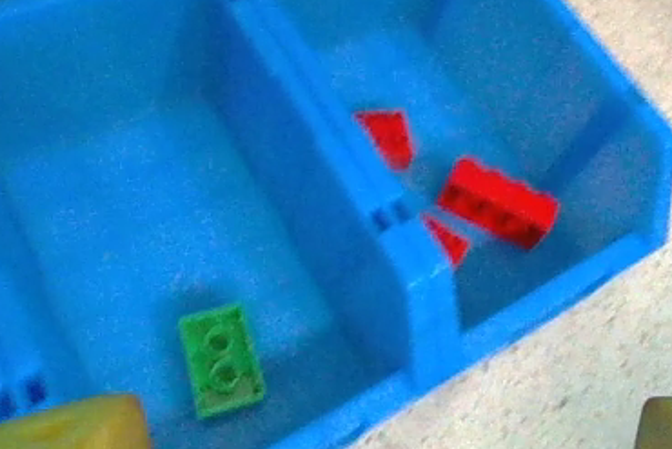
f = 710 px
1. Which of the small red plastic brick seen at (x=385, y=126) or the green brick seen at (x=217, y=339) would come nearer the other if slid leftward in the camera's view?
the small red plastic brick
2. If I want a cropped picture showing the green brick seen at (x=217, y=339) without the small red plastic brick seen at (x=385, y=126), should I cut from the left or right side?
right
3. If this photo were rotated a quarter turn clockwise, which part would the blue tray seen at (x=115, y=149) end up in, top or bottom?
top
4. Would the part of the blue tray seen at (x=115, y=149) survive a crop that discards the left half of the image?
no
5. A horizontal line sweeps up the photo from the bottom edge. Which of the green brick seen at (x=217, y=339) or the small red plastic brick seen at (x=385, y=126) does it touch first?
the green brick
